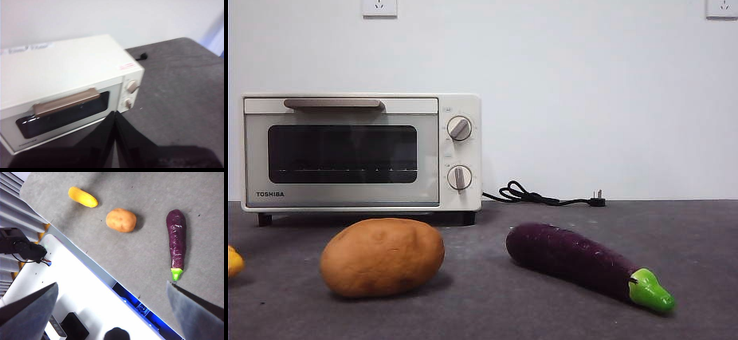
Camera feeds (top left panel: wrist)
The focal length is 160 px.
How far away from the fingertips is the oven at (70,80) (inches)? Don't use digits.
Answer:
Ten inches.
